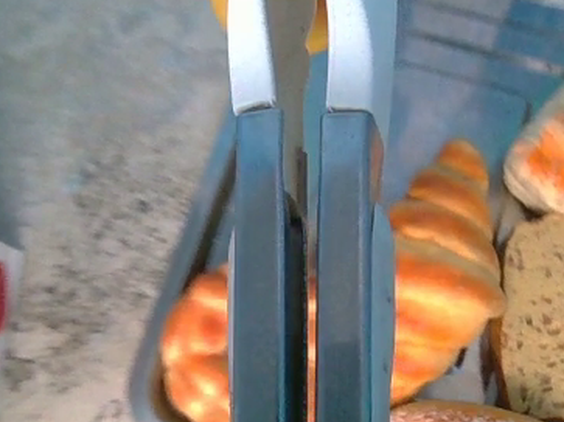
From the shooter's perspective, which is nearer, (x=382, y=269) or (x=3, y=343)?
(x=382, y=269)

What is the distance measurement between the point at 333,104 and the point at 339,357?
3.5cm

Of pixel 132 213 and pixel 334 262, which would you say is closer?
pixel 334 262

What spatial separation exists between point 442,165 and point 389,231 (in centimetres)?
26.5

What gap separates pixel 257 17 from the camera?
0.091 metres

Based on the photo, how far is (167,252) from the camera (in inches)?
14.35

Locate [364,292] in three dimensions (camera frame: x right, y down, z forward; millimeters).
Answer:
(11, 11, 78)

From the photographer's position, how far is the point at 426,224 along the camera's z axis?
30.9 centimetres

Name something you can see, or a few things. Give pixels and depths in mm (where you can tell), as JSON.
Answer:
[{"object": "golden ring", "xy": [196, 359]}, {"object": "ridged croissant-like roll", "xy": [443, 276], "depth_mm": 293}]

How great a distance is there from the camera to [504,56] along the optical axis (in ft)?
1.259

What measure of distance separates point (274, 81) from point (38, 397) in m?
0.319

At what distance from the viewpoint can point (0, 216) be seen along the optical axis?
0.380 m

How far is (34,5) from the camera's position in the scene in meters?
0.423

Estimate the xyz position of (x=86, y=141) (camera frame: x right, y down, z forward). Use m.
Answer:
(-0.122, -0.042, 0.391)

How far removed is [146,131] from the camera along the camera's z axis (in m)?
0.389

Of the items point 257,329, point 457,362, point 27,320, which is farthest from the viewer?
point 27,320

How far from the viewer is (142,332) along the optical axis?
351 millimetres

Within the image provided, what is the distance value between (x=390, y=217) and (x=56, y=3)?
0.881 ft
